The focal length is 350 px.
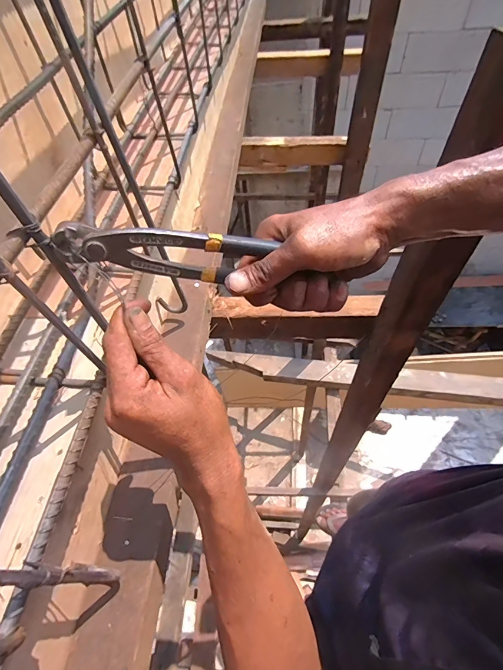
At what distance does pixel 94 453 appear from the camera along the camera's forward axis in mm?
371

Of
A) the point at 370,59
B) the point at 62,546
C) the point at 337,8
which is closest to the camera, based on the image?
the point at 62,546

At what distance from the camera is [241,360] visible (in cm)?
164.7

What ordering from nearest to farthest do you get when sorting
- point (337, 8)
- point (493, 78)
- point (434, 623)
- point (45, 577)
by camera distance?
point (434, 623)
point (45, 577)
point (493, 78)
point (337, 8)

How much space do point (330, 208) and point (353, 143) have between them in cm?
80.4

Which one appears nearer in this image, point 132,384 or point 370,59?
point 132,384

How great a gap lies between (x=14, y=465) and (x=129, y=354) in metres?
0.16

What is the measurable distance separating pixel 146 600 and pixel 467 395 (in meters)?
1.48

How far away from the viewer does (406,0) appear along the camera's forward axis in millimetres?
1933

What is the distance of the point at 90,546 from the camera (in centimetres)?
36.6

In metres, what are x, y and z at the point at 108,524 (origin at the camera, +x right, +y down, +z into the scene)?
(-0.160, 0.212, 0.394)

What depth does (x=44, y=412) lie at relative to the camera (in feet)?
1.09

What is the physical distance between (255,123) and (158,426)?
262.1 cm

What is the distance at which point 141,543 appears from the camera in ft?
1.23

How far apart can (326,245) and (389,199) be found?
57 mm

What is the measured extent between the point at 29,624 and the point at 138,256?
309mm

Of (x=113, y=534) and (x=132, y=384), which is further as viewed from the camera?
(x=113, y=534)

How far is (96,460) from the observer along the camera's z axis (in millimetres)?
376

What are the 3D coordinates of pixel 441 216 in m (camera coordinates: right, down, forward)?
(0.140, -0.087, 0.259)

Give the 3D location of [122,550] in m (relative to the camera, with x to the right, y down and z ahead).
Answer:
(-0.137, 0.228, 0.373)

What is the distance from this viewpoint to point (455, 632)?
0.20 metres

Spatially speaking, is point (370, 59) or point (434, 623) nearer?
point (434, 623)

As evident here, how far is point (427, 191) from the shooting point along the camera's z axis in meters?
0.24
